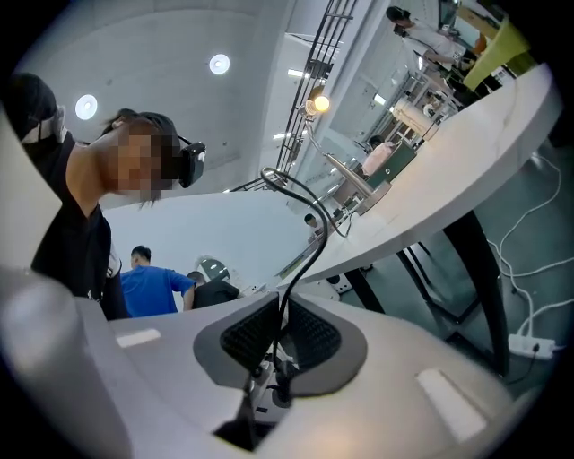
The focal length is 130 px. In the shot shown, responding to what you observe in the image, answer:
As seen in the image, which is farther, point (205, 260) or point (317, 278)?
point (205, 260)

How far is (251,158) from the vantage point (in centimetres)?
562.8

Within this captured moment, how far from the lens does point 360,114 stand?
2.814 m

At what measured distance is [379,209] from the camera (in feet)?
0.829

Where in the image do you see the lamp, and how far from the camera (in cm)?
(316, 104), 36.2 cm

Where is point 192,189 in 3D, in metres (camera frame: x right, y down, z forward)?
(-4.191, -1.680, 5.423)

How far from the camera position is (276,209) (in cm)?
253.6

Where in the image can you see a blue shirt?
[152, 285]

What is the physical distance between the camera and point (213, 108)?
3.349 metres

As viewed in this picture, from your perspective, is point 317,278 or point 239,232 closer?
point 317,278

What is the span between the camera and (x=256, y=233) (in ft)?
7.125

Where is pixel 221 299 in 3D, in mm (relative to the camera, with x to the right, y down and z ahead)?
(-465, 550, 895)

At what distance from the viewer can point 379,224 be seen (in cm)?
17.1

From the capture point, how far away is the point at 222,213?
2.163 metres

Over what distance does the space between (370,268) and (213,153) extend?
620.7 centimetres

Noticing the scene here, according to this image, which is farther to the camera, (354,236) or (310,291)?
(310,291)

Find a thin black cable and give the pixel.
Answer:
(317, 252)

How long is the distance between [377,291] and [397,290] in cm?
22.3

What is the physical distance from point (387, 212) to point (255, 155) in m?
6.204

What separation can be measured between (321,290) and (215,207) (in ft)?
6.715
